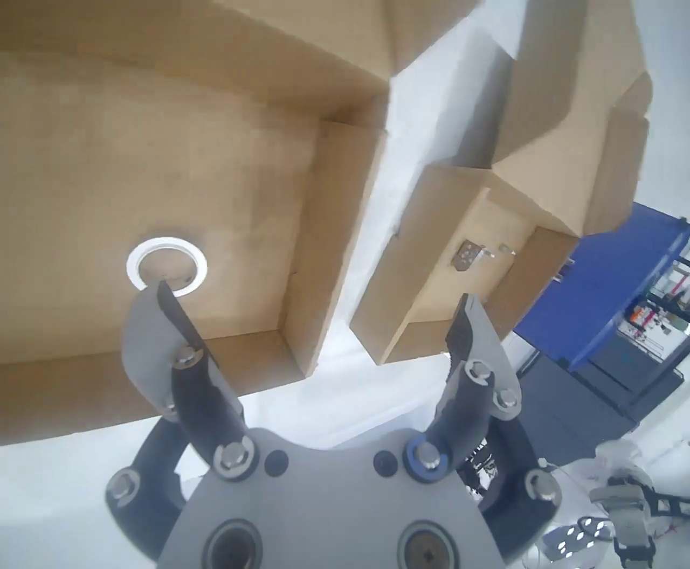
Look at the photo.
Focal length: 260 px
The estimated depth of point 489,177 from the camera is 8.1 inches.
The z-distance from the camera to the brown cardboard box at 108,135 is 5.4 inches.
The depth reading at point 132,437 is 10.5 inches.
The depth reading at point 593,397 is 154.6 inches.
